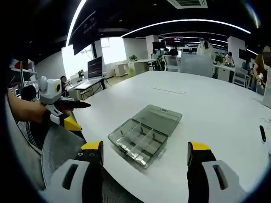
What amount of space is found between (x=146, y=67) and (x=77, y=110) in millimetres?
4352

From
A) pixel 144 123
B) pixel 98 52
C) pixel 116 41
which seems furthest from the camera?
pixel 116 41

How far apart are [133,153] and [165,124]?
148mm

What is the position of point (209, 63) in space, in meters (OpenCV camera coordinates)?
(0.944, -0.544, 0.901)

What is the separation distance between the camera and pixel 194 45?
4.121 metres

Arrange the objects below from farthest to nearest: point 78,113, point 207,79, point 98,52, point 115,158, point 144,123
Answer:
1. point 98,52
2. point 207,79
3. point 78,113
4. point 144,123
5. point 115,158

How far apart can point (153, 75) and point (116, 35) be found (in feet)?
16.422

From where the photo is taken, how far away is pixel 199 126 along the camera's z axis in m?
0.293

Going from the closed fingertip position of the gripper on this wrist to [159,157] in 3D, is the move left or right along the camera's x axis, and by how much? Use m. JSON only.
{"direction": "right", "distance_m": 0.042}

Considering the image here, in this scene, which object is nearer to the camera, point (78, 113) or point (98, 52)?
point (78, 113)

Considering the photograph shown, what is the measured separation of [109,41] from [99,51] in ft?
2.988

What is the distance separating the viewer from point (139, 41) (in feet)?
17.168

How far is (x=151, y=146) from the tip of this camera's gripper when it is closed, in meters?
0.163

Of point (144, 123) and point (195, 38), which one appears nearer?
point (144, 123)

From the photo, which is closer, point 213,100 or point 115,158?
point 115,158

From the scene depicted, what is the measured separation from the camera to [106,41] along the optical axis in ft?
12.561

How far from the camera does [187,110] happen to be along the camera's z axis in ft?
1.294

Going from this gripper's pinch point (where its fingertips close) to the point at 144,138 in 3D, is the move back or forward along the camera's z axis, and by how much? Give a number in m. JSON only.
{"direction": "forward", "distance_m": 0.112}

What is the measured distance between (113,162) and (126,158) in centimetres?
4.4

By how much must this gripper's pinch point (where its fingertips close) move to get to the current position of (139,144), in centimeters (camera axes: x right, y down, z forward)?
(-1.9, 6.0, 10.1)

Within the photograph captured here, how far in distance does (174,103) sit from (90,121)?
0.469 meters

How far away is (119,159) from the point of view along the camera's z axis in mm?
236

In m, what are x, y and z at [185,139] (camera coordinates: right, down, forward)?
(0.150, 0.125, 0.264)

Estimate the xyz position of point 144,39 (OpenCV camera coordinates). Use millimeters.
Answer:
(158, -4712, 5440)

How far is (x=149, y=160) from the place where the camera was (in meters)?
0.184

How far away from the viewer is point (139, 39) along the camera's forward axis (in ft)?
16.927

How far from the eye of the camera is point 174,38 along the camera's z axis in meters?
2.265
